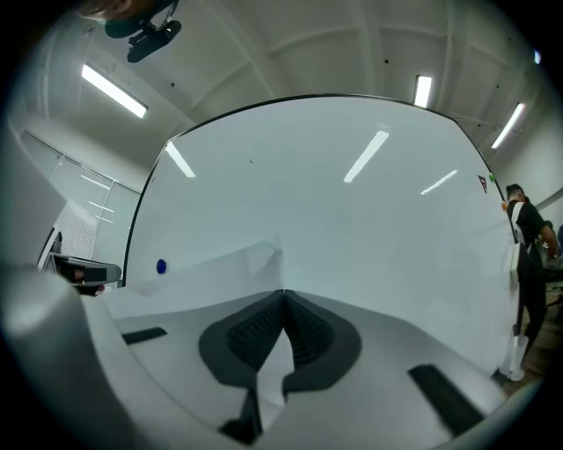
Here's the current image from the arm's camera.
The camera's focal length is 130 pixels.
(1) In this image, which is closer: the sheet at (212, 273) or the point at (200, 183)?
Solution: The sheet at (212, 273).
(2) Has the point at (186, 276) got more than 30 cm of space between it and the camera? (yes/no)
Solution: No.
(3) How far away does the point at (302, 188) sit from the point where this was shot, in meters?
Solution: Around 0.204 m.
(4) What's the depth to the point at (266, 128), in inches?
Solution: Around 11.0 in.
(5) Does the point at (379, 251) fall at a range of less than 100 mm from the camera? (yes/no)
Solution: No.
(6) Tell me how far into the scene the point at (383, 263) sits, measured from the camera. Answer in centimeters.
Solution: Around 14.6 cm.
